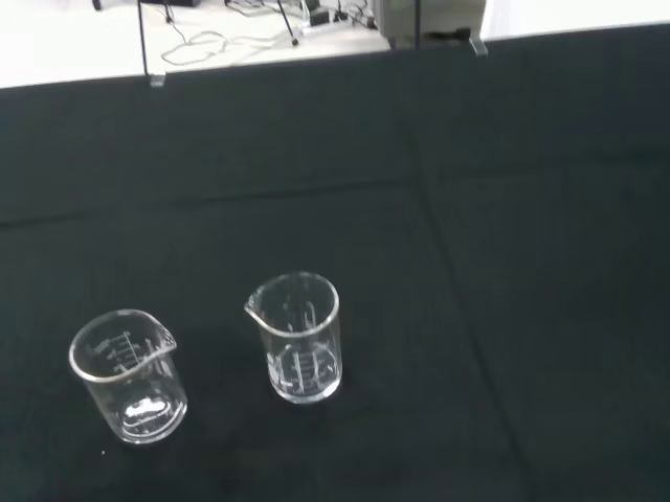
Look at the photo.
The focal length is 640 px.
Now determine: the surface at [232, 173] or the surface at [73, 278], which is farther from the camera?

The surface at [232, 173]

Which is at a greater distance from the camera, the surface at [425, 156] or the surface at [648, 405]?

The surface at [425, 156]

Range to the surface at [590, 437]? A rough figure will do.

~0.51 metres

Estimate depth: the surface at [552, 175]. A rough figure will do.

~0.76 metres

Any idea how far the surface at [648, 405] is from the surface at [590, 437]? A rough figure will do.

~0.06 metres

